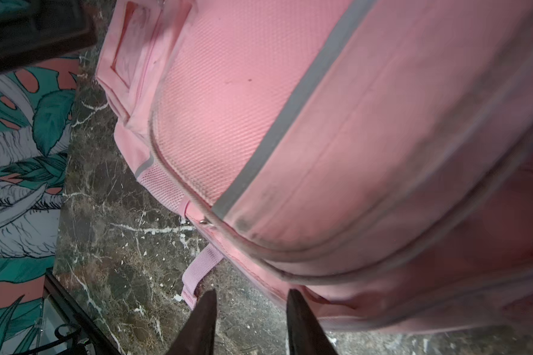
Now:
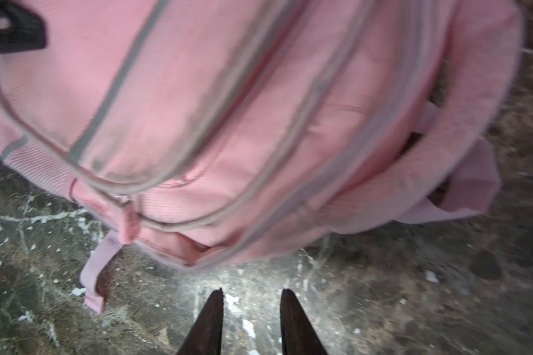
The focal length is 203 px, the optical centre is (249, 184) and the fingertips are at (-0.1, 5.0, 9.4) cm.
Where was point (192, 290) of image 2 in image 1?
[284, 320]
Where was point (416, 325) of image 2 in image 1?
out of view
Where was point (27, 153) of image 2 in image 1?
[152, 173]
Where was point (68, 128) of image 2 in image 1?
[211, 180]
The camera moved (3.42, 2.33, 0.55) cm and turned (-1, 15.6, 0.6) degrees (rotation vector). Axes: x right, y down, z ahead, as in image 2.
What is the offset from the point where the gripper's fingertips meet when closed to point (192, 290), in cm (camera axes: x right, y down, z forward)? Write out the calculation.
In image 1: (284, 320)
Lens distortion: small
Corrected for the turn = (284, 320) rotated by (1, -15.6, -0.6) degrees = (230, 313)
Shift in x = 230 - 192 = 38 px
Pixels from centre = 230 - 249 = -19 px
Depth = (focal length * move right - pixels from centre * move ahead) / shift = (203 * 3.42 - (-19) * 0.55) / 38 = (694.26 - (-10.45)) / 38 = 704.71 / 38 = 18.5 cm
Right of the camera ≈ -5.3 cm
Down from the camera ≈ 9.1 cm
Offset = (right, down, depth) - fingertips = (-5.3, 9.1, 18.5) - (-0.1, 5.0, 9.4) = (-5.2, 4.1, 9.1) cm
Would the fingertips close on that exact spot? no
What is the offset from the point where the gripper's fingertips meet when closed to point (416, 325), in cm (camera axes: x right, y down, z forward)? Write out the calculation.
In image 1: out of view, so can't triangulate
Depth by eye ≈ 13.7 cm
Right of the camera ≈ 11.4 cm
Down from the camera ≈ 9.0 cm
Offset = (right, down, depth) - fingertips = (11.4, 9.0, 13.7) - (-0.1, 5.0, 9.4) = (11.5, 4.0, 4.3) cm
Would the fingertips close on that exact spot? no
